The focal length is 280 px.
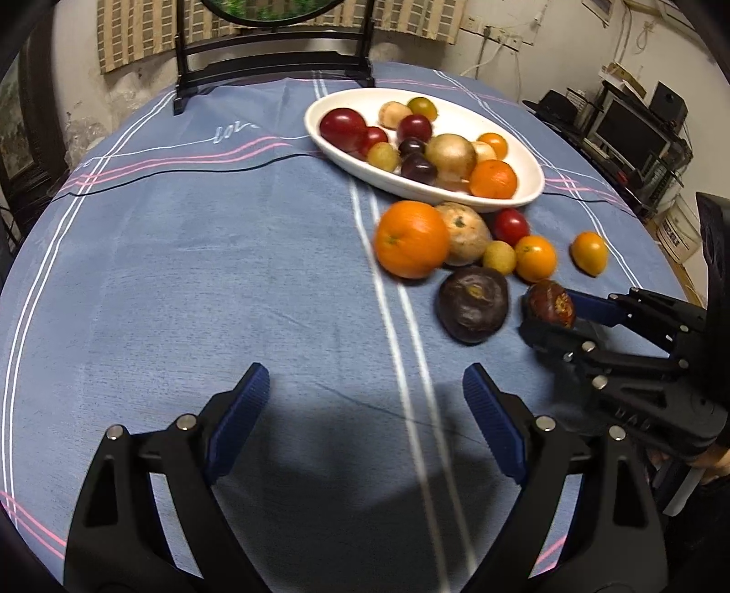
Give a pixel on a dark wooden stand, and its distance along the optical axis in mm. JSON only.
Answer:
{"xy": [274, 59], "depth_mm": 361}

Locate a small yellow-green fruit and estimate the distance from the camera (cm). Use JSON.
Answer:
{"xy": [500, 258], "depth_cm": 17.1}

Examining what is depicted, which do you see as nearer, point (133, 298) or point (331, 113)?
point (133, 298)

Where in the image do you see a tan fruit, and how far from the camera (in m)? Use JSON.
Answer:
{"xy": [463, 233], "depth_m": 0.168}

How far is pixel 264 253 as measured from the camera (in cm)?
16.9

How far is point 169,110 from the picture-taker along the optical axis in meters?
0.309

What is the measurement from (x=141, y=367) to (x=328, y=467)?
0.115 meters

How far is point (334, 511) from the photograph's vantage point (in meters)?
0.094

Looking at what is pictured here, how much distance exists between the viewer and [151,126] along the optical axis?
0.270 meters

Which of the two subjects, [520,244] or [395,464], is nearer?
[395,464]

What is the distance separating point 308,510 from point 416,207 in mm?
162

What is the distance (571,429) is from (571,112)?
4.665ft

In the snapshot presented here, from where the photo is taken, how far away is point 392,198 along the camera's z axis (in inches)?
8.13

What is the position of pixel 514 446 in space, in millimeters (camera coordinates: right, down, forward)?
(43, 46, 64)

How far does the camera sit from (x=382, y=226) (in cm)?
15.5

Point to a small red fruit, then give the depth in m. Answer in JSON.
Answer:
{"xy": [511, 227], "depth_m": 0.189}

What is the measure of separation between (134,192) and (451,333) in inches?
11.56

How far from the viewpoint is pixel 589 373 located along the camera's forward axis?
9.7 centimetres

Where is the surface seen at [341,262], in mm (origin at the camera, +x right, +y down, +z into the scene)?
(-14, -17, 174)

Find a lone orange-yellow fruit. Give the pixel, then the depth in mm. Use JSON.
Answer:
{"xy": [589, 253], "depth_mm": 193}

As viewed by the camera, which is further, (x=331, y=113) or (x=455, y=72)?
(x=455, y=72)

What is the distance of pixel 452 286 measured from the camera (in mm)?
148

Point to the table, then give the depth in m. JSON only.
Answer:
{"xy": [228, 274], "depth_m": 0.157}
